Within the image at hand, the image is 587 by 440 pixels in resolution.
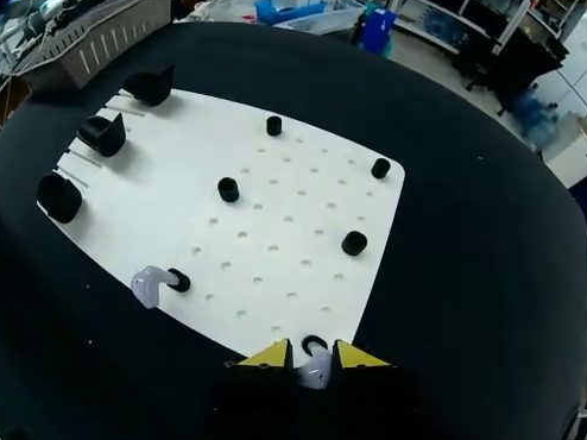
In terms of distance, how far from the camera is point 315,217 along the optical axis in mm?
151

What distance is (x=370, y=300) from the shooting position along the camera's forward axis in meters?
0.138

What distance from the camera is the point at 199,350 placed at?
121 millimetres

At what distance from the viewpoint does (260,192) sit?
0.156 m

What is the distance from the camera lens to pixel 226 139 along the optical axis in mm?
172

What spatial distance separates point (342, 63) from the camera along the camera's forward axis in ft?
0.809

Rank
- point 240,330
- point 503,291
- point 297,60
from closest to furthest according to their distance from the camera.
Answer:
point 240,330
point 503,291
point 297,60

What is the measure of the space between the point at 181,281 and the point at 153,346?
4.8 cm

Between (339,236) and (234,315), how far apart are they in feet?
0.247

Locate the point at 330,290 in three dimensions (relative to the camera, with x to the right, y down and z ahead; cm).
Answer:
(2.0, 3.9, 13.3)

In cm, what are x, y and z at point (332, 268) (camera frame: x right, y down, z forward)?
(2.2, 2.7, 13.8)

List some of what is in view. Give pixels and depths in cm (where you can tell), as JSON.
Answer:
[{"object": "small earbud", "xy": [316, 366]}, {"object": "black peg", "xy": [310, 340], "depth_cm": 11.2}]

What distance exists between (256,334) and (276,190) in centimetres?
8.6

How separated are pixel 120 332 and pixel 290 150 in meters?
0.167

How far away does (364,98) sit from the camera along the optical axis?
8.59 inches

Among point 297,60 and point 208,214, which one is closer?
point 208,214

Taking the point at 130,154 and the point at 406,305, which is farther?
the point at 130,154

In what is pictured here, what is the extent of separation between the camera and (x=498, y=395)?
107 mm
